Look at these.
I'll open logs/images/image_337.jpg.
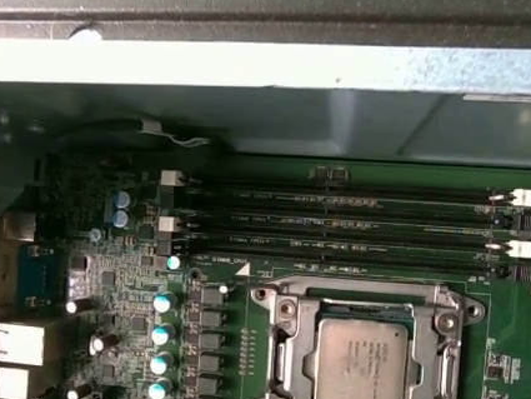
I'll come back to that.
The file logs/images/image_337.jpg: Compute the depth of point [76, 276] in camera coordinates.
9.4 inches
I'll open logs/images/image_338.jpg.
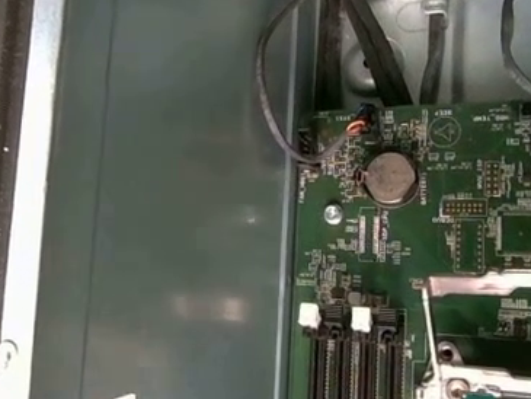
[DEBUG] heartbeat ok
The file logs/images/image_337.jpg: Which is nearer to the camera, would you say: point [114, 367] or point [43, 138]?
point [43, 138]
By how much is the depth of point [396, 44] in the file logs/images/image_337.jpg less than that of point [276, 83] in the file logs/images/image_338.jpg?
5.3 inches
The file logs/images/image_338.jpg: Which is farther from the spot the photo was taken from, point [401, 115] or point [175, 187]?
point [401, 115]
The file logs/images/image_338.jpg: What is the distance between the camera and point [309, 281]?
8.7 inches
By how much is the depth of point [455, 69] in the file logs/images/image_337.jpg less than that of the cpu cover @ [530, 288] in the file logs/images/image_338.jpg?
4.7 inches
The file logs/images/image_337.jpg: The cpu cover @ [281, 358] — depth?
8.5 inches
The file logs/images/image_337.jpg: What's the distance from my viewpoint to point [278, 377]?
8.5 inches
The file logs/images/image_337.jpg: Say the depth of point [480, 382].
8.2 inches
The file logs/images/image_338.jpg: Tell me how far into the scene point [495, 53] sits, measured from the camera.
8.7 inches
